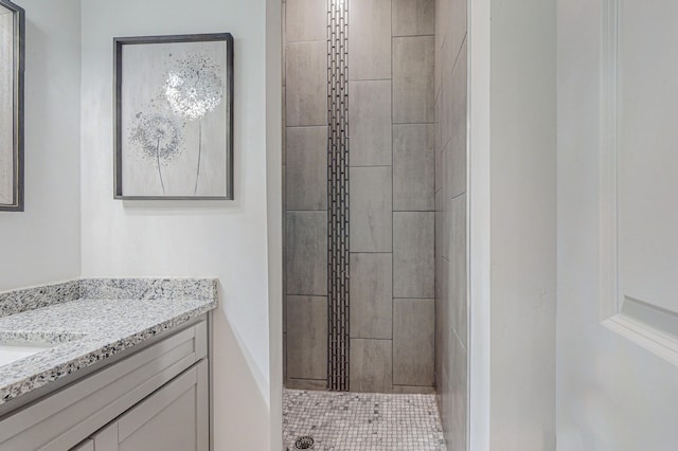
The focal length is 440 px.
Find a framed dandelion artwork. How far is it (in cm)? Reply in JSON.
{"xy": [175, 118], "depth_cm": 191.4}
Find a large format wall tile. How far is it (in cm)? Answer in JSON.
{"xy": [459, 125], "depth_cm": 171.9}
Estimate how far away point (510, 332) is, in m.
1.146
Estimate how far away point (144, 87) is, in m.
1.928
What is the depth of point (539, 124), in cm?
113.3
